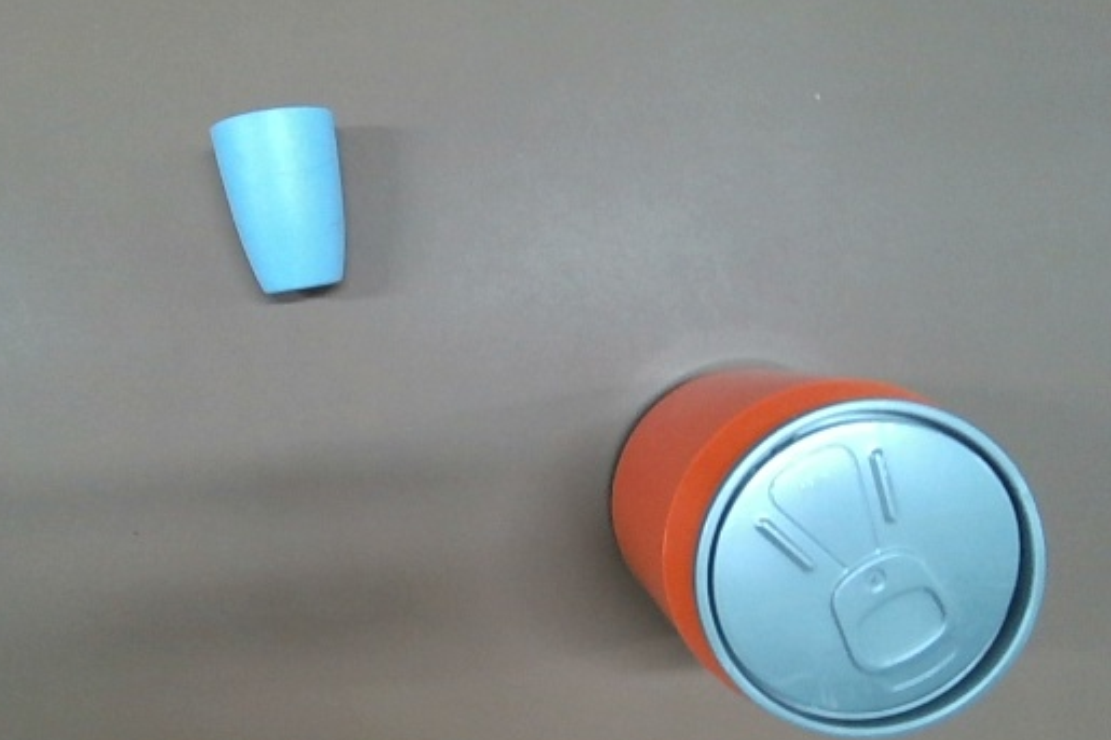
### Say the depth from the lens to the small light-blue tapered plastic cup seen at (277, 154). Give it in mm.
507

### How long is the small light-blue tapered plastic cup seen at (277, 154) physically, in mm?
109

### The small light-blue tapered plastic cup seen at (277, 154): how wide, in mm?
70

